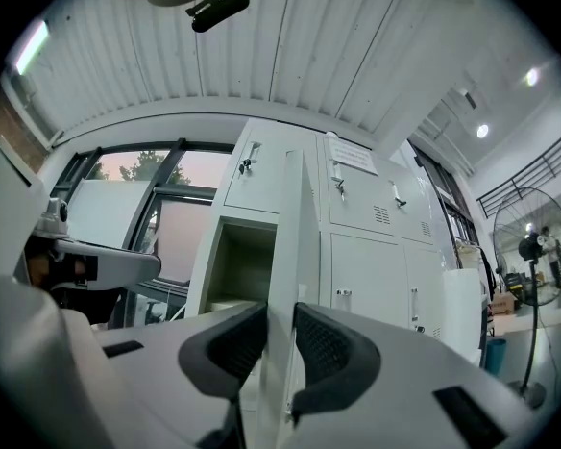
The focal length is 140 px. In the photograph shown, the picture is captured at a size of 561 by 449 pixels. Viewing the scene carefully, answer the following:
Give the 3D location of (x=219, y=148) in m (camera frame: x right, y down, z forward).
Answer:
(-0.655, -0.819, 1.413)

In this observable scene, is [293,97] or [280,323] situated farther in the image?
[293,97]

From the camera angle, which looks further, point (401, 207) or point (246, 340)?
point (401, 207)

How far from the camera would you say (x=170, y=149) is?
1.336 meters

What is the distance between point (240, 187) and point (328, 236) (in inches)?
10.47

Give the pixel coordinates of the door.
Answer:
(304, 224)

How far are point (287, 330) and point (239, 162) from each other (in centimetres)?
44.3

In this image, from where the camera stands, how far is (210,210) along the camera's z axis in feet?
1.122

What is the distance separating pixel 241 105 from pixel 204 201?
3.311ft

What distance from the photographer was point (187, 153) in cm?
139.0

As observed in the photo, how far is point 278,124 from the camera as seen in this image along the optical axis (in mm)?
540

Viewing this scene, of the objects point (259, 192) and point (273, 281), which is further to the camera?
point (259, 192)

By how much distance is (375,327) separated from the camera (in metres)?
0.058

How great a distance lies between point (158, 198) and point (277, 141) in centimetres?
123.4

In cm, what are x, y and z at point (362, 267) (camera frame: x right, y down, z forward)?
(21.8, 11.3, 34.3)

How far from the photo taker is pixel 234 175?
396mm

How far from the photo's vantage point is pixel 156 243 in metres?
1.035

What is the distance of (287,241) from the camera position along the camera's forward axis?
115 millimetres
